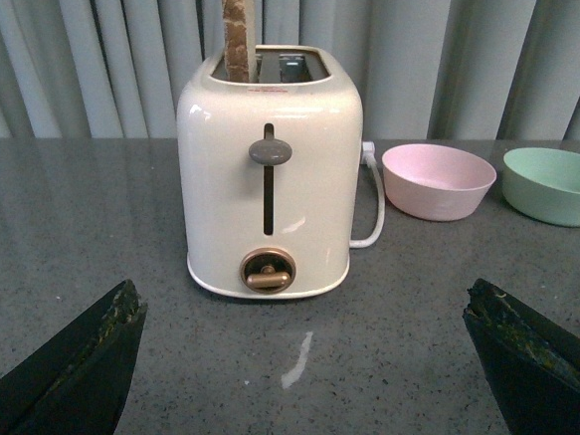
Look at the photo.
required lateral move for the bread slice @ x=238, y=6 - left
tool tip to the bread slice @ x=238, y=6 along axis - 0.237 m
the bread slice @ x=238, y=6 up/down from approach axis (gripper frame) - up 0.046 m
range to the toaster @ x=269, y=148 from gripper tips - 0.127 m
